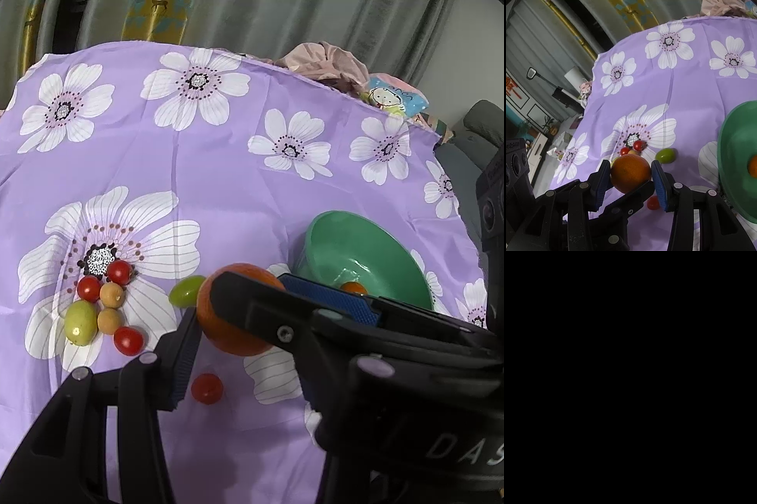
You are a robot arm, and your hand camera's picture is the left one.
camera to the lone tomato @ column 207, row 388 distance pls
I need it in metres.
0.172
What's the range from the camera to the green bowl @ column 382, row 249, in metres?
0.326
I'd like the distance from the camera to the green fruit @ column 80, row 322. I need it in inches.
6.4
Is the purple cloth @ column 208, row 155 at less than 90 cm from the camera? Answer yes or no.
yes
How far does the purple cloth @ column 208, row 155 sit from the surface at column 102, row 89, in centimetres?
31.0
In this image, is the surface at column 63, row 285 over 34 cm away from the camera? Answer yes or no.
no
